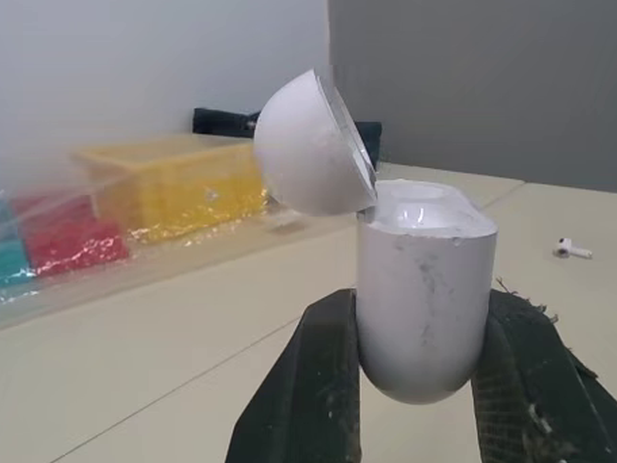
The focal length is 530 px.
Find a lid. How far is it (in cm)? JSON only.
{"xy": [310, 152], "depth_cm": 7.3}
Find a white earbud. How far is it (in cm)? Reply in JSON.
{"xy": [566, 249], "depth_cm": 42.9}
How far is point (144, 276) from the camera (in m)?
0.40
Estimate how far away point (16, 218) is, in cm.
41.9
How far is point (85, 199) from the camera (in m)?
0.45
